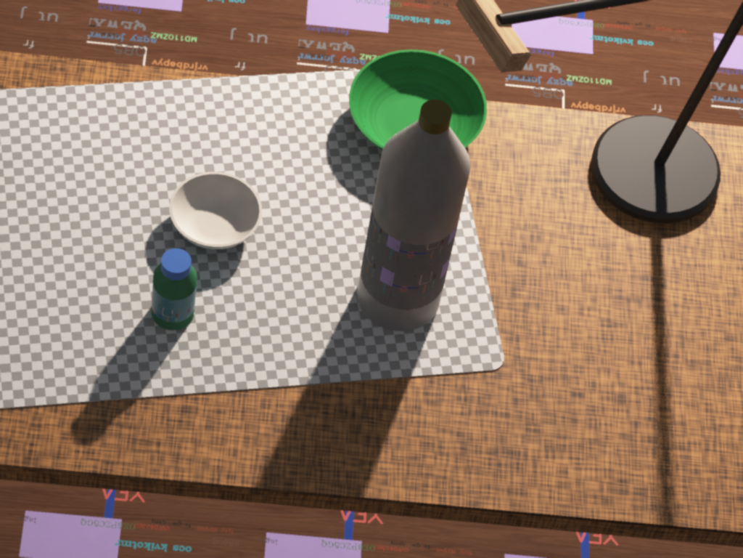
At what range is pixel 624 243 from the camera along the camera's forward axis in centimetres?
264.2

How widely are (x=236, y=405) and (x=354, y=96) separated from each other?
0.404 metres

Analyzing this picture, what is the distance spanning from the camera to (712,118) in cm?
367.0

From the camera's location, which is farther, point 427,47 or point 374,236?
point 427,47

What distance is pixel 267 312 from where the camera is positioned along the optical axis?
2.540 meters

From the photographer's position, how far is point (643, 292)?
260.8 cm

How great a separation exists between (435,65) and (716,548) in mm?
885

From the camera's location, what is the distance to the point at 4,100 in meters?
2.661

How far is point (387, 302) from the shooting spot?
2507 mm

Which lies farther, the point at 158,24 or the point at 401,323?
the point at 158,24

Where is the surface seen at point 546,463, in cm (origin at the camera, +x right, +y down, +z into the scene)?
(17.7, 18.6, 247.4)

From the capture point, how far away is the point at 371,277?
2.496 m

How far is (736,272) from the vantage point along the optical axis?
263.6cm

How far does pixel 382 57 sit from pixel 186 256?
390mm

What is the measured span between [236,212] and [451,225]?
29.1cm

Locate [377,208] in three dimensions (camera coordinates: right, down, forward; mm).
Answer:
(6, -70, 2415)

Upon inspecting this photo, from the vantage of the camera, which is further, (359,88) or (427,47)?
(427,47)
